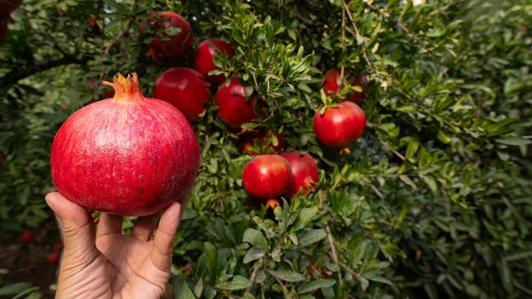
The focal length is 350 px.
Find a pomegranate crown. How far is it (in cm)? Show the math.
Pixel: (125, 87)
Opposite edges: (102, 81), (143, 95)
Size in the image = √((143 − 102)² + (95 − 81)²) = 43 px
Real size ≈ 3.4 cm
Depth = focal length × real size / size in the image = 350 × 3.4 / 43 = 27.7 cm
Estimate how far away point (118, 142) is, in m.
0.246
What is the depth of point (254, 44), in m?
0.352
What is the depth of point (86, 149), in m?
0.246
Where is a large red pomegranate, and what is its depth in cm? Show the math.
Pixel: (125, 153)
Opposite edges: (50, 162), (197, 144)
Size in the image = √((197 − 50)² + (162 − 144)²) = 148 px
Real size ≈ 10.7 cm
Depth = focal length × real size / size in the image = 350 × 10.7 / 148 = 25.3 cm
